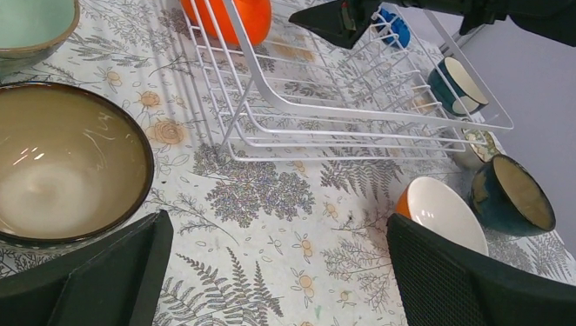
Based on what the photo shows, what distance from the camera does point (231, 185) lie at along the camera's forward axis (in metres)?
0.346

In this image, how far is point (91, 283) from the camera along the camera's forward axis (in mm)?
86

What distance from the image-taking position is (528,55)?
0.791 m

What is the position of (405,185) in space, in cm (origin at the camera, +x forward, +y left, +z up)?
(49.9, -15.6, -3.0)

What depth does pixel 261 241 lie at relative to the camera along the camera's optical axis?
32.9 centimetres

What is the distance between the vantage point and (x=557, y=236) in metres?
0.663

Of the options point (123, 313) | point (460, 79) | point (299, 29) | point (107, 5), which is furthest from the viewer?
point (460, 79)

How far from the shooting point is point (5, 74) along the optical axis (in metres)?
0.270

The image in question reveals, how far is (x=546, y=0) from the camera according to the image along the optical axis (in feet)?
0.936

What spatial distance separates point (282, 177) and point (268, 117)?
80 mm

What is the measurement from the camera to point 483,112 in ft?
2.671

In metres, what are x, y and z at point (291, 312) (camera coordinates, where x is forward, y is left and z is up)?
(0.306, -0.003, -0.124)

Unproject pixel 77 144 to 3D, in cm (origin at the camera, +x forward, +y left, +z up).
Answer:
(25.9, 14.8, 1.3)

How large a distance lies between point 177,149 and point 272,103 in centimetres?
11.7

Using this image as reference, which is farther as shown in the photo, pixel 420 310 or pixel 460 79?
pixel 460 79

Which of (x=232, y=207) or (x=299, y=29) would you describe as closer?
(x=232, y=207)

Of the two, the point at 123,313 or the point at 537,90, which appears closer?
the point at 123,313

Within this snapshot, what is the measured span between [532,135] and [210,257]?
0.755m

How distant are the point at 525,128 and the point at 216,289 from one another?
76.6cm

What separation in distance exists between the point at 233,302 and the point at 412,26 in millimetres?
762

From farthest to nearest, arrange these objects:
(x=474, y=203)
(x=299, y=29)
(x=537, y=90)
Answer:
(x=537, y=90)
(x=299, y=29)
(x=474, y=203)

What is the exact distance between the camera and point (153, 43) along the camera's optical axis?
39.5 cm

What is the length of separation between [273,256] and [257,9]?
0.885 feet
